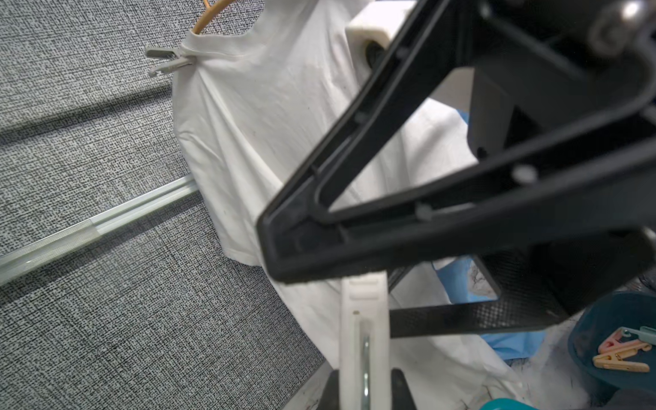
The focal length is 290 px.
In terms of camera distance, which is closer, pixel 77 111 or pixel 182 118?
pixel 182 118

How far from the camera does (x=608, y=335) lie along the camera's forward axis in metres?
0.38

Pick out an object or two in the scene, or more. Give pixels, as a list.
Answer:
- white plastic clothespin (360, 310)

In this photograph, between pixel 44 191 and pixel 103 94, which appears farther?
pixel 103 94

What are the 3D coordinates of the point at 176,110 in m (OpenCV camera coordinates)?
(-0.215, -0.126, 0.450)

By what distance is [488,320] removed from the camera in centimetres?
9.7

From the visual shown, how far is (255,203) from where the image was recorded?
42.5 cm

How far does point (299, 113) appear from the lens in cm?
35.7

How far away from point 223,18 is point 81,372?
2.118 ft

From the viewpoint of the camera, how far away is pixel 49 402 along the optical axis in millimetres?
471

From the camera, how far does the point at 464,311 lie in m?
0.10

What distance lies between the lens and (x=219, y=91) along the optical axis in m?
0.41

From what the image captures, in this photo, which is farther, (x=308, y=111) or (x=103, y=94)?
(x=103, y=94)

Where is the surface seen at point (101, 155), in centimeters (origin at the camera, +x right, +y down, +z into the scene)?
(-36.3, -7.3, 51.4)

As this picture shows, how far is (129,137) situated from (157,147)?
4.1 centimetres

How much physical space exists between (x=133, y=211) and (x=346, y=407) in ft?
1.80

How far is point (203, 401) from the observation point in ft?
1.90

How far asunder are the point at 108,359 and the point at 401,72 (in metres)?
0.65
